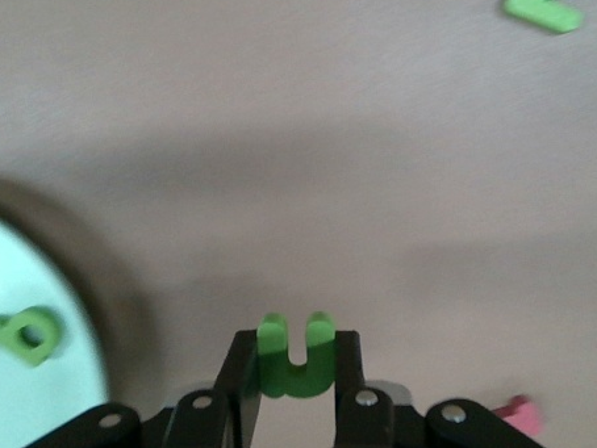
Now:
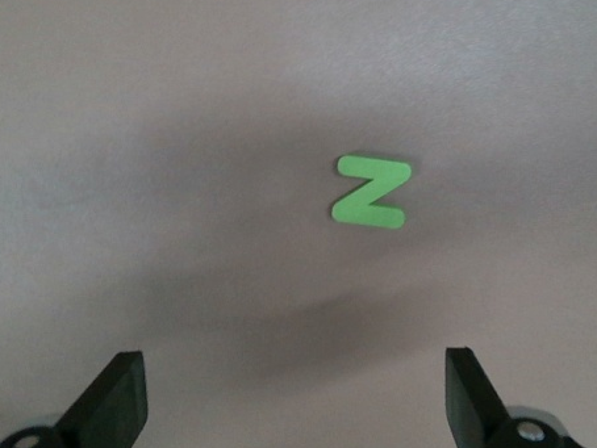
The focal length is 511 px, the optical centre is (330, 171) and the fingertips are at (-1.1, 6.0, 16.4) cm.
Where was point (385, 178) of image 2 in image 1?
out of view
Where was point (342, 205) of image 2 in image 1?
out of view
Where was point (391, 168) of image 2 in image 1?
out of view
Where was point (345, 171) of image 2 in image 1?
out of view
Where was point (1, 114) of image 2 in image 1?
out of view
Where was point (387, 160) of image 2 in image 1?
out of view
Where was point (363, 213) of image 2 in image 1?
[537, 9]
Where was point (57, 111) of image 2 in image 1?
out of view
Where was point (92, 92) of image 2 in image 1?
out of view
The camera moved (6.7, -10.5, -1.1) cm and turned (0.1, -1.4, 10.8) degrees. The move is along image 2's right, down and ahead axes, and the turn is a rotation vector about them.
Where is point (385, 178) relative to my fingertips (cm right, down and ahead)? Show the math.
In image 1: out of view, so can't triangulate
Depth by eye ≈ 22.1 cm
Right of the camera = (x - centre x) × depth / focal length = (385 - 330) × 22.1 / 511 = 2.4 cm
Down from the camera = (y - centre y) × depth / focal length = (178 - 171) × 22.1 / 511 = 0.3 cm
From the fingertips = (right, down, depth) - fingertips = (2.4, 0.3, 22.1) - (-1.1, 6.0, 16.4) = (3.5, -5.7, 5.7) cm
Would the fingertips close on that exact spot? no
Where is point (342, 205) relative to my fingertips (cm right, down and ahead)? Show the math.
In image 1: out of view, so can't triangulate
Depth by eye ≈ 22.2 cm
Right of the camera = (x - centre x) × depth / focal length = (342 - 330) × 22.2 / 511 = 0.5 cm
Down from the camera = (y - centre y) × depth / focal length = (205 - 171) × 22.2 / 511 = 1.5 cm
From the fingertips = (right, down, depth) - fingertips = (0.5, 1.5, 22.2) - (-1.1, 6.0, 16.4) = (1.6, -4.5, 5.8) cm
Would the fingertips close on that exact spot? no
